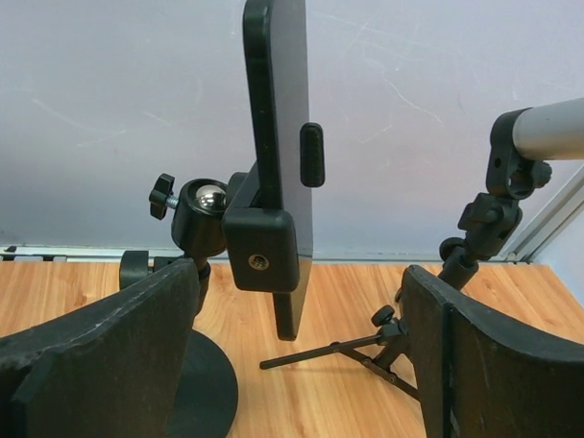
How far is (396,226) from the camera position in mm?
535

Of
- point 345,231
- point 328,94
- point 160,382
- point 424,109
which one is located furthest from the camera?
point 345,231

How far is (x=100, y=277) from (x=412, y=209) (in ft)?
1.185

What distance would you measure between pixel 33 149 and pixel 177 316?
0.988 ft

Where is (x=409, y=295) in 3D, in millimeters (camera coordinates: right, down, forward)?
(38, 24, 129)

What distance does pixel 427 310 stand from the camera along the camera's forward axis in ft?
0.354

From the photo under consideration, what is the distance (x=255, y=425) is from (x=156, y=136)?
25.3 cm

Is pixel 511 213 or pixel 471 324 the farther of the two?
pixel 511 213

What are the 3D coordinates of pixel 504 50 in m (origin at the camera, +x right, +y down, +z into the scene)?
(0.206, -0.163, 0.386)

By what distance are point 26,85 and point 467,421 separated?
1.188ft

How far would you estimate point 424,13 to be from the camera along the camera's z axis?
1.129 ft

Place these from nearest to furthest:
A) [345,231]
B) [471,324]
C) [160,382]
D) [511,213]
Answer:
[471,324]
[160,382]
[511,213]
[345,231]

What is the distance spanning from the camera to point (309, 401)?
338 mm

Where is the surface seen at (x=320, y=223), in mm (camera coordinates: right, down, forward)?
(35, 5, 497)

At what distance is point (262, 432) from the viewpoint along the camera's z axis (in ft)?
1.016

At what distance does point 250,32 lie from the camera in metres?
0.116

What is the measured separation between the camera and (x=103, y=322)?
9.1 centimetres

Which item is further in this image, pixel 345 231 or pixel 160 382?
pixel 345 231

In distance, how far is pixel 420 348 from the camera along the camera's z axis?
0.380 feet

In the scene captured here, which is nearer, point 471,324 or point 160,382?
point 471,324

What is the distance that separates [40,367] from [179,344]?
0.064 metres

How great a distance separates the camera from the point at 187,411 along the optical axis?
0.291 metres

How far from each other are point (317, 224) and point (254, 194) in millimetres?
351
